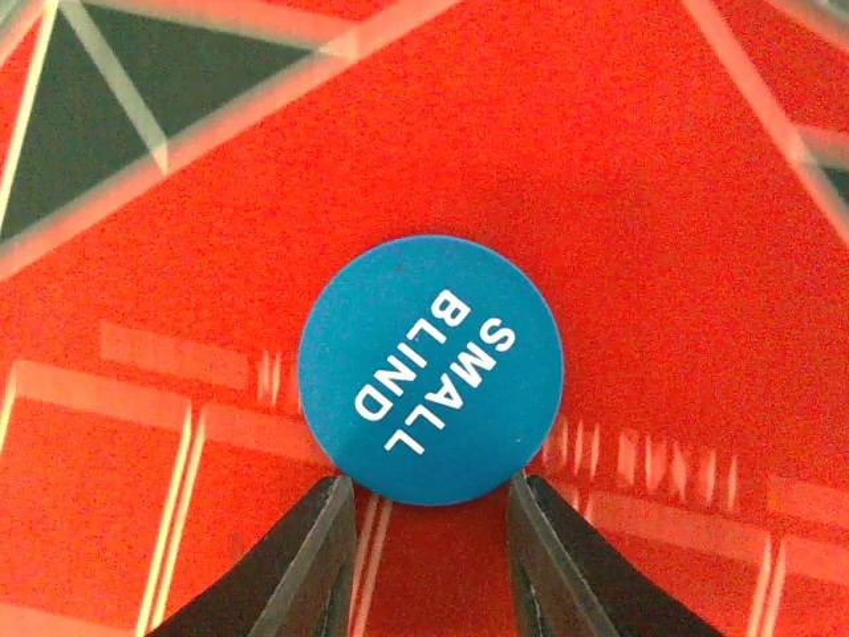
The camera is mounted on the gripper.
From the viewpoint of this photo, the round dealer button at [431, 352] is 91 mm away.
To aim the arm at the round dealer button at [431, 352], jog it 0 mm right and 28 mm up.
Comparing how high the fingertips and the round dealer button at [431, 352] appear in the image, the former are lower.
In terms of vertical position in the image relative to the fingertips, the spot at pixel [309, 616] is further down.
